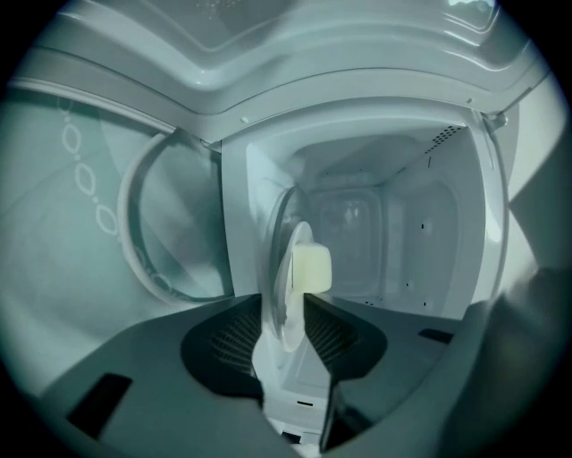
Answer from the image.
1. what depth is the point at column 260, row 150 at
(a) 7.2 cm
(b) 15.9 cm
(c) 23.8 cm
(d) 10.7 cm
d
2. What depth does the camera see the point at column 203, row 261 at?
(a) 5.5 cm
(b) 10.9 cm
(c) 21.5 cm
b
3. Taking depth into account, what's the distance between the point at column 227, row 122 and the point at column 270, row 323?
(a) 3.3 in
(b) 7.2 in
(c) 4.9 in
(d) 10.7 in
b
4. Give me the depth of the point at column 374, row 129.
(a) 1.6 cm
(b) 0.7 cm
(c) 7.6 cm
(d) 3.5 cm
c
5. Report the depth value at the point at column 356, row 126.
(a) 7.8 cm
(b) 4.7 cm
a
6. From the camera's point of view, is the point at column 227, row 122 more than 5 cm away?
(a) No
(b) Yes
b
